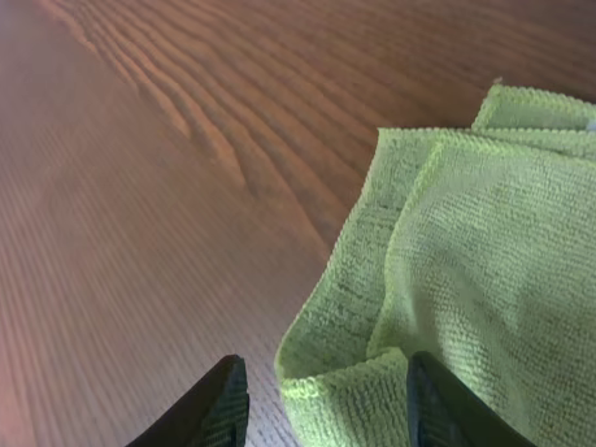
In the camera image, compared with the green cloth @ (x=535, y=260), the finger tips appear lower.
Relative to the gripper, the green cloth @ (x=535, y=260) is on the right.
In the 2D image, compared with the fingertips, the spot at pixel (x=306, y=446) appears lower.
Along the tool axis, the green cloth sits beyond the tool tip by 5 centimeters.
